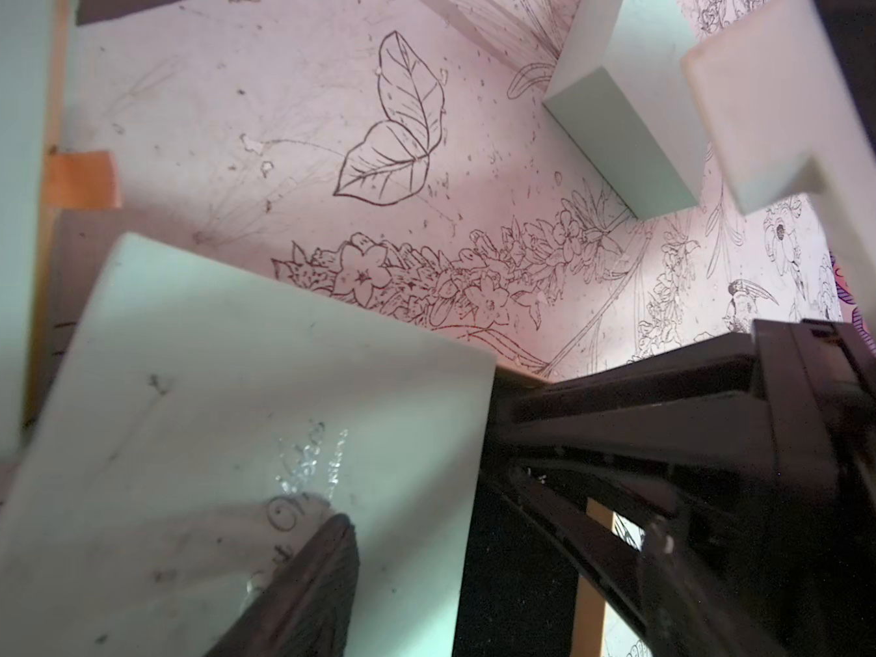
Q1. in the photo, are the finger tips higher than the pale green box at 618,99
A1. no

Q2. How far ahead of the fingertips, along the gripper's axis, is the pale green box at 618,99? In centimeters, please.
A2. 14.9 centimeters

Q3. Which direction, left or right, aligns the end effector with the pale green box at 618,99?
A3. right

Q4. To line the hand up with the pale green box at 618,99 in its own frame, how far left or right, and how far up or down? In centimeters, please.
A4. right 5.3 centimeters / up 7.3 centimeters

